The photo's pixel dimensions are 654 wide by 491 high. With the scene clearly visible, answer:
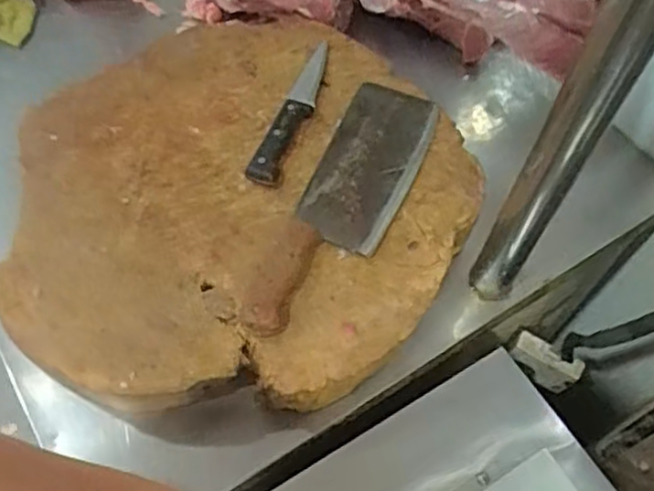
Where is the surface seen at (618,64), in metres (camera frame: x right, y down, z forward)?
(0.212, -0.132, 0.497)

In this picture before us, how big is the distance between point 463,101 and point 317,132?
0.328 meters

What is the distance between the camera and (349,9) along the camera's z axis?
95.8 centimetres

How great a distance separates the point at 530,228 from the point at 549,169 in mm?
89

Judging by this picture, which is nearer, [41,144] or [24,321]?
[24,321]

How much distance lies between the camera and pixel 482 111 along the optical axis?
104.7cm

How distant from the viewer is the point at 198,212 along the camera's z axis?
0.748 meters

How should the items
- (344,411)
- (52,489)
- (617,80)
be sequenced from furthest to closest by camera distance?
(344,411) > (617,80) > (52,489)

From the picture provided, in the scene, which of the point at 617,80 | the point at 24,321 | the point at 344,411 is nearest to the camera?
the point at 617,80

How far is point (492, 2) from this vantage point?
0.567 meters

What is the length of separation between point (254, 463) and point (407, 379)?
193 millimetres

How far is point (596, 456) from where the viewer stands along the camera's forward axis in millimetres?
881

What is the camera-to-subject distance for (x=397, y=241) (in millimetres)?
734

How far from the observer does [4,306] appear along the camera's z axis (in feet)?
2.184

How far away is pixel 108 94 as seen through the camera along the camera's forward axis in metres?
0.836

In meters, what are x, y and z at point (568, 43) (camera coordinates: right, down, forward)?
(0.201, -0.169, 0.568)

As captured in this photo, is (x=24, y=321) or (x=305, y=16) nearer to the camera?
(x=24, y=321)

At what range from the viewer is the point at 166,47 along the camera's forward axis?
0.896 metres

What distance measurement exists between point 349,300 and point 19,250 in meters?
0.359

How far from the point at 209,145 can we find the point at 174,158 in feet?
0.157

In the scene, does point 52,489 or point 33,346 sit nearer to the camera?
point 52,489

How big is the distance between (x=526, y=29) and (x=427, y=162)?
0.745 feet

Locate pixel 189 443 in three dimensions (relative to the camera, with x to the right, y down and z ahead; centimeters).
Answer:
(-14.2, 20.4, 71.2)
